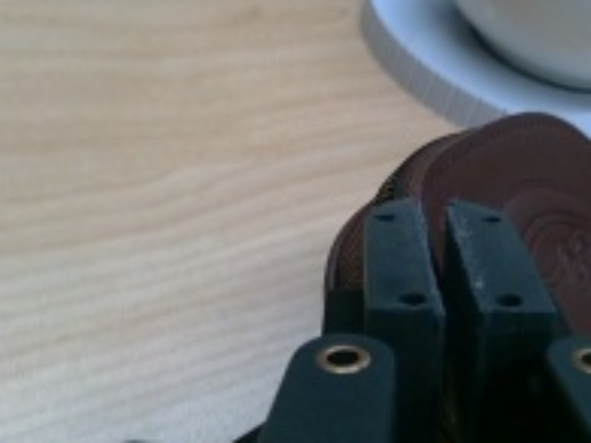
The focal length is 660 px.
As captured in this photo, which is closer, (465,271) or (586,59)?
(465,271)

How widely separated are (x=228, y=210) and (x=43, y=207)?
0.051 meters

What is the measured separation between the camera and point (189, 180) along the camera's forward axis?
8.16 inches

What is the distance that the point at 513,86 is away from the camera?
257mm

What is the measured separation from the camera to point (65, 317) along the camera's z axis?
0.167 meters

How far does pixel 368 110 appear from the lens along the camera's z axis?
0.250 metres

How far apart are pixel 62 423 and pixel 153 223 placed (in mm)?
63

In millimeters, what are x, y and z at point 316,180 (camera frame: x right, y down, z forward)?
(8, -14, 217)

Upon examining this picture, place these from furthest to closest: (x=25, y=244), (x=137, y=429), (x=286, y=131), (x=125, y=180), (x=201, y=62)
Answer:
(x=201, y=62), (x=286, y=131), (x=125, y=180), (x=25, y=244), (x=137, y=429)

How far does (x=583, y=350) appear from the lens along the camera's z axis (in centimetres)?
7.1

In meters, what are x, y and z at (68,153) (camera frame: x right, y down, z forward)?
(-0.068, -0.021, 0.207)

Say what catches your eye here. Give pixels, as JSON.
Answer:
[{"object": "brown leather pouch", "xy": [589, 250]}]

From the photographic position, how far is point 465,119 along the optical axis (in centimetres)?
25.1

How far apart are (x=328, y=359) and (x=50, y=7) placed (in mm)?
233

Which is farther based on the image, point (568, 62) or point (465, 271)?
point (568, 62)

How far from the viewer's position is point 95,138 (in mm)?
214

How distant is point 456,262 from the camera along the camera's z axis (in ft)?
0.298

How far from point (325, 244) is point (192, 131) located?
6.2 centimetres
